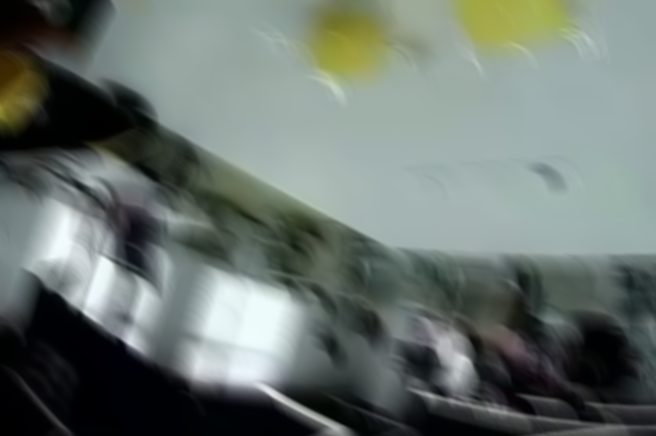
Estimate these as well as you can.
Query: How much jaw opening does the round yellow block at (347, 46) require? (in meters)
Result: 0.077 meters.
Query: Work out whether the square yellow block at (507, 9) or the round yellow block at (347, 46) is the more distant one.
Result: The round yellow block.
